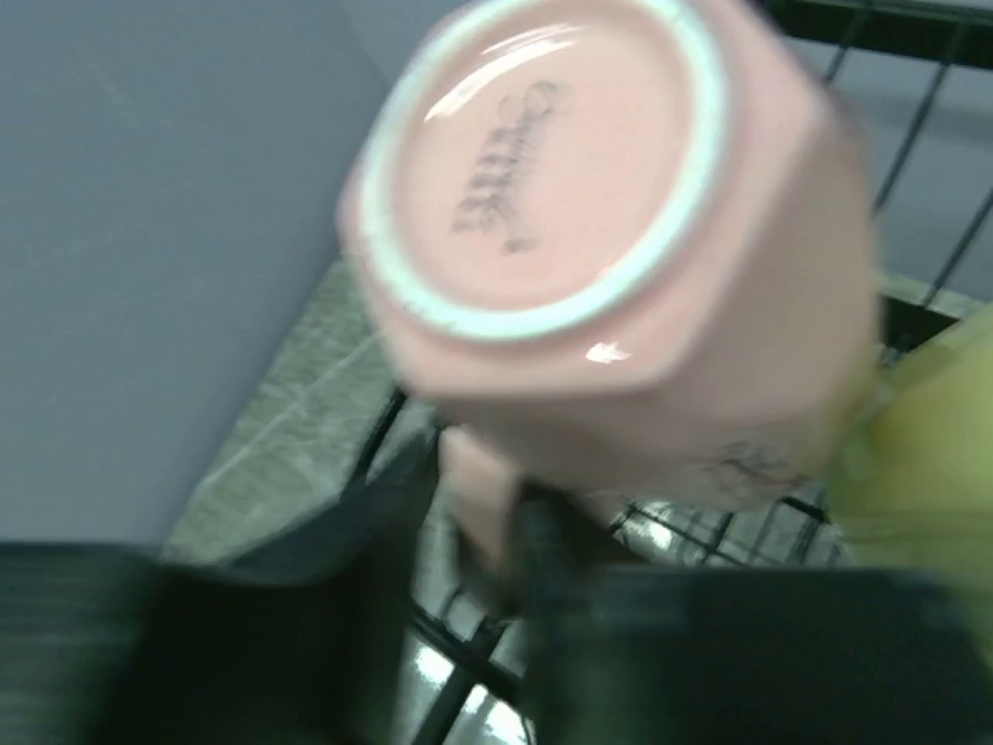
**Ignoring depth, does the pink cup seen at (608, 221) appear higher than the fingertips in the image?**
yes

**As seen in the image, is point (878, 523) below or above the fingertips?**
below

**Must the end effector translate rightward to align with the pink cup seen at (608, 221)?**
yes

